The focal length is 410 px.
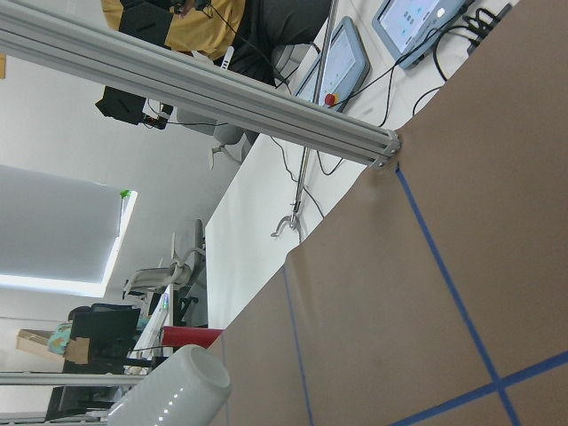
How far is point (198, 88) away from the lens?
53.2 centimetres

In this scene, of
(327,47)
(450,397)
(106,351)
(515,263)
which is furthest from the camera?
(106,351)

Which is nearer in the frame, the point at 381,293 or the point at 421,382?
the point at 421,382

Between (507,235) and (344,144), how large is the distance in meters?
0.270

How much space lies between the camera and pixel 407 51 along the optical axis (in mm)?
824

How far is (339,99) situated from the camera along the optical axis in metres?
1.021

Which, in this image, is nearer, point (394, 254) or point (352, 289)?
point (394, 254)

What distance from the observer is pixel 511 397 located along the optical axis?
445mm

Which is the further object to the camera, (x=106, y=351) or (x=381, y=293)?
(x=106, y=351)

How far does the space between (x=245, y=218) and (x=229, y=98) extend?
38.08 inches

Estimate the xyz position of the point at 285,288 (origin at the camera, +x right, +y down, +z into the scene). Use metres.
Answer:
(0.001, 0.176, 0.935)

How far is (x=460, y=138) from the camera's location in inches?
22.53

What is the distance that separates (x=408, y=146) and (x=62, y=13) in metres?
0.504

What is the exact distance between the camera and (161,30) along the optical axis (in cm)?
109.7

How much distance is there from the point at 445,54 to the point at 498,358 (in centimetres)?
55.8

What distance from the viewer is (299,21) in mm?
1408

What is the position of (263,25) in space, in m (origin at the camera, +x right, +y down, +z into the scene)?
(-0.082, -0.695, 1.530)

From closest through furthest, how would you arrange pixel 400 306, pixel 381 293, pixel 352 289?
pixel 400 306 → pixel 381 293 → pixel 352 289

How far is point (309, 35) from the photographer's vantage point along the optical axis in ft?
4.685

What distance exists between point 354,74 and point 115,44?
2.098ft

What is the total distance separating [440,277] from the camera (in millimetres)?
559

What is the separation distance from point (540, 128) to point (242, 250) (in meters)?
1.115

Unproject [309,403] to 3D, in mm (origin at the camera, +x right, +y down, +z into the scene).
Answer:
(46, 362, 774)
